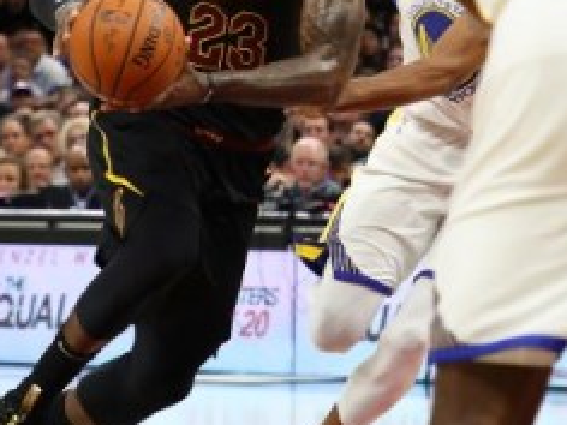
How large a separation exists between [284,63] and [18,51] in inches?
542

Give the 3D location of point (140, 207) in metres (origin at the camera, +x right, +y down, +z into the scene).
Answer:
(-0.41, -0.01, 7.18)

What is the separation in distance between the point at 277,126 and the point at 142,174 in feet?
1.66

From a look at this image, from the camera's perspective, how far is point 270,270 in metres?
15.4

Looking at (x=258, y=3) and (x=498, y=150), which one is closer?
(x=498, y=150)

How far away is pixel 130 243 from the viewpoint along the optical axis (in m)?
7.15

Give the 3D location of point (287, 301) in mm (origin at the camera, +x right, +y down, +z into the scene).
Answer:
(22, 551, 15390)

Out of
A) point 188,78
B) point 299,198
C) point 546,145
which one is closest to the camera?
point 546,145

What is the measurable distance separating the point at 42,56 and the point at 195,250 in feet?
43.6

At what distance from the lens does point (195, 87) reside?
675 centimetres

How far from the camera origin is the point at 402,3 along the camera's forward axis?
7.95 metres

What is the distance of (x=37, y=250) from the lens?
1613 cm

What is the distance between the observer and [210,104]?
23.8 ft

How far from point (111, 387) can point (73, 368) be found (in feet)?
0.41

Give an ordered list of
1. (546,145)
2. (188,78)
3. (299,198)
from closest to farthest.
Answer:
(546,145), (188,78), (299,198)

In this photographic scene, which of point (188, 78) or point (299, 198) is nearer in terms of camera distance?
point (188, 78)

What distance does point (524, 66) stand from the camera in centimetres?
380

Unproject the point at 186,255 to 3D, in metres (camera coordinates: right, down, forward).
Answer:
(-0.28, 0.12, 7.12)

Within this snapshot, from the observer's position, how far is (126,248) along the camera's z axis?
7155 mm

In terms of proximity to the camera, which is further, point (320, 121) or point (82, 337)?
point (320, 121)

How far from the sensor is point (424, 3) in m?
7.83

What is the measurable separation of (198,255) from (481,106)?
3.38 metres

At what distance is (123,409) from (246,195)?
75 cm
